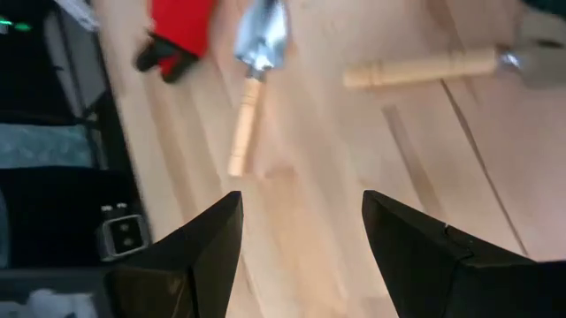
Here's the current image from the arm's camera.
Input: Tell me which of the point at (x=498, y=250) and the point at (x=318, y=218) sits nearer to the lens.
Options: the point at (x=498, y=250) | the point at (x=318, y=218)
Output: the point at (x=498, y=250)
Input: Estimate how far from the lens the point at (x=556, y=118) is.
Options: 17 cm | 26 cm | 40 cm
Output: 17 cm
Input: Along the viewing direction, how far away is the point at (x=417, y=253)?
Options: 5 cm | 7 cm
Output: 7 cm
Input: Give the depth of the point at (x=115, y=235) relative to the camera.
Options: 15 cm | 73 cm | 33 cm | 7 cm
Output: 33 cm
Input: How far into the scene is the point at (x=334, y=150), counting from the camera?
Options: 45 cm | 24 cm | 13 cm
Output: 24 cm
Input: What depth does the camera see the point at (x=326, y=79) at?
Options: 24 cm | 14 cm
Output: 24 cm
Input: Say how far the point at (x=115, y=235) is from the point at (x=334, y=150).
Options: 103 cm | 27 cm | 200 cm | 53 cm
Output: 27 cm
